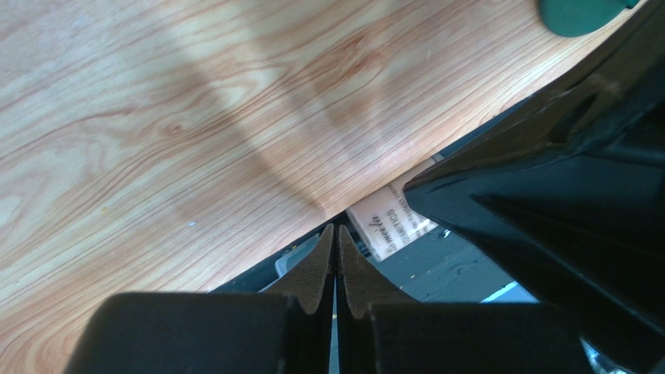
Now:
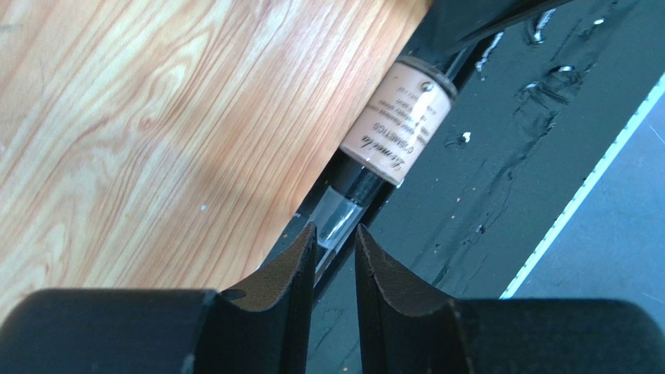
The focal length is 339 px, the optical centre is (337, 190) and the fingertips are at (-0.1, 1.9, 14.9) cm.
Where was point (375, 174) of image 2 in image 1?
[367, 248]
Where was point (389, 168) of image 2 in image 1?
[383, 251]
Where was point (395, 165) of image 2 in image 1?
[389, 250]
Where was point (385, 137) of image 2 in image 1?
[393, 226]
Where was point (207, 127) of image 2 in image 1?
[236, 154]
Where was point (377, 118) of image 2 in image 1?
[394, 204]
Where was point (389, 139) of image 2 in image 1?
[396, 229]
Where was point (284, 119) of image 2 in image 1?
[313, 171]
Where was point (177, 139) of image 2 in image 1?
[199, 155]
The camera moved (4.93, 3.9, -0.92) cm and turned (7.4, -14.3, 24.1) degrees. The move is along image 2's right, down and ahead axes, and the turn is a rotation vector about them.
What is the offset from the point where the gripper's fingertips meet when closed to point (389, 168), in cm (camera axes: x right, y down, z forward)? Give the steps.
Match in image 1: (383, 251)
Lens distortion: small
Corrected for the turn = (383, 251) rotated by (-7.4, 14.3, -24.1) degrees = (508, 257)
Parallax in x = 508 − 389 = 119 px
Pixels from centre = 508 − 337 = 171 px
Depth = (focal length × move right − pixels from centre × move ahead) / parallax = (339 × 4.93 − 171 × (-0.92)) / 119 = (1671.27 − (-157.32)) / 119 = 1828.59 / 119 = 15.4 cm
Right of the camera = (x − centre x) × depth / focal length = (389 − 337) × 15.4 / 339 = 2.4 cm
Down from the camera = (y − centre y) × depth / focal length = (168 − 190) × 15.4 / 339 = -1.0 cm
Offset = (right, down, depth) − fingertips = (2.4, -1.0, 15.4) − (-0.1, 1.9, 14.9) = (2.5, -2.9, 0.5) cm
Between the fingers? no
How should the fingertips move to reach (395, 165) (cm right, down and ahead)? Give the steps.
Match in image 1: (389, 250)
Lens distortion: small
Corrected for the turn = (389, 250) rotated by (-7.4, 14.3, -24.1) degrees = (514, 254)
Parallax in x = 514 − 395 = 119 px
Pixels from centre = 514 − 337 = 177 px
Depth = (focal length × move right − pixels from centre × move ahead) / parallax = (339 × 4.93 − 177 × (-0.92)) / 119 = (1671.27 − (-162.84)) / 119 = 1834.11 / 119 = 15.4 cm
Right of the camera = (x − centre x) × depth / focal length = (395 − 337) × 15.4 / 339 = 2.6 cm
Down from the camera = (y − centre y) × depth / focal length = (165 − 190) × 15.4 / 339 = -1.1 cm
Offset = (right, down, depth) − fingertips = (2.6, -1.1, 15.4) − (-0.1, 1.9, 14.9) = (2.7, -3.0, 0.5) cm
Between the fingers? no
